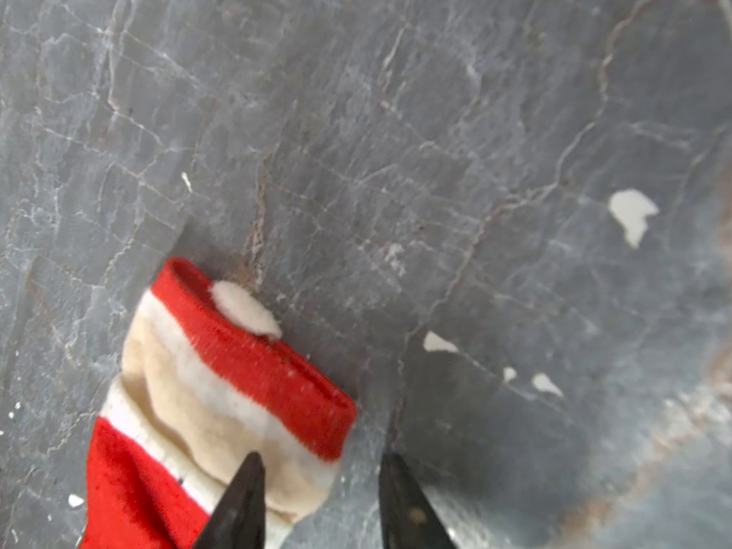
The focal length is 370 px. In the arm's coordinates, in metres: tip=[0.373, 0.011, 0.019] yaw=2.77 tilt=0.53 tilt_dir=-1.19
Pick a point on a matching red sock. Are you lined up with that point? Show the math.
Matching red sock: at (219, 385)
Spot straight below the gripper: (329, 469)
Gap right in the image ≈ -0.032 m
Gap up in the image ≈ 0.018 m
Image right, in the arm's axes = (cos(yaw), sin(yaw)) = (cos(2.77), sin(2.77)) = (-0.932, 0.363)
Image up, in the arm's axes = (-sin(yaw), cos(yaw)) = (-0.363, -0.932)
Move = gap right * image right + gap up * image up = -0.032 * (-0.932, 0.363) + 0.018 * (-0.363, -0.932) = (0.023, -0.028) m
Target = tip + move = (0.373, 0.011) + (0.023, -0.028) = (0.396, -0.017) m
Length of the move = sqrt(0.023^2 + (-0.028)^2) = 0.036 m
Lined up (within 0.02 m)? 0.036 >= 0.02, so no
